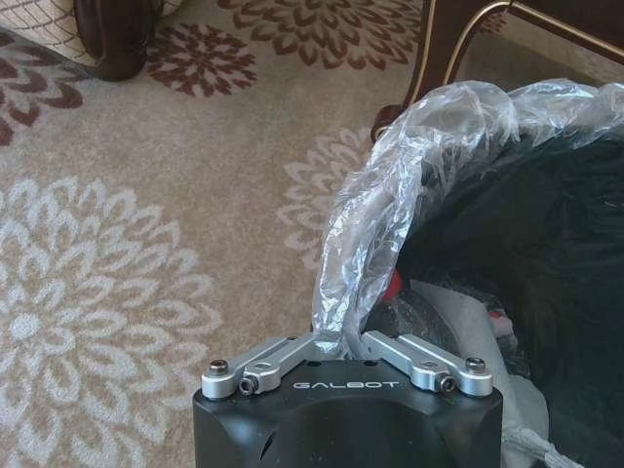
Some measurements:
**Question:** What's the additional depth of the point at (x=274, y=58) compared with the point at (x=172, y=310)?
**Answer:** About 30.3 centimeters

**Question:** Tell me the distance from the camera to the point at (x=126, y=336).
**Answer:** About 48.5 centimeters

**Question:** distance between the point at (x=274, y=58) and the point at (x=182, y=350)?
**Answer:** About 62.7 centimeters

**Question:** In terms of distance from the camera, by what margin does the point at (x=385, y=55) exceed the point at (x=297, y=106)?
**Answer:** About 15.9 centimeters

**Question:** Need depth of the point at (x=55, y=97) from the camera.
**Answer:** About 63.3 centimeters

